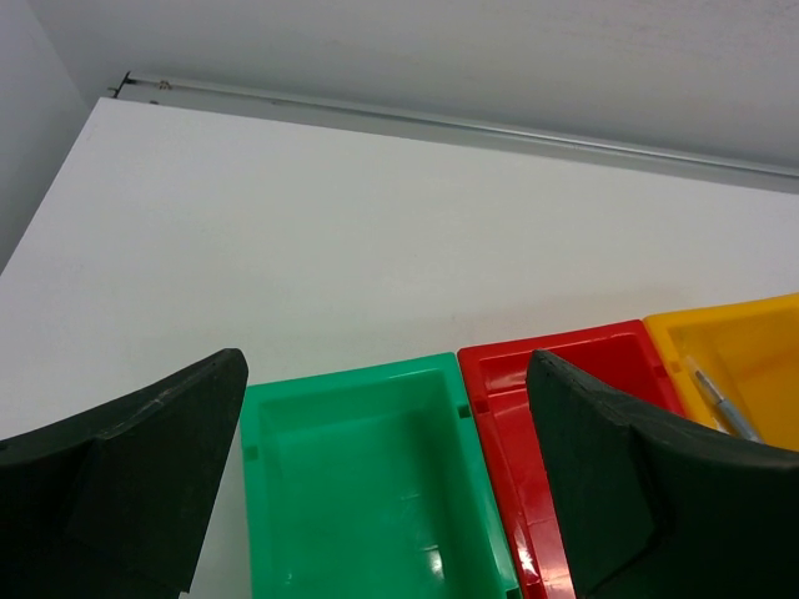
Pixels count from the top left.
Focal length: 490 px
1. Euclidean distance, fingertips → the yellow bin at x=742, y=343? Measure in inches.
12.7 inches
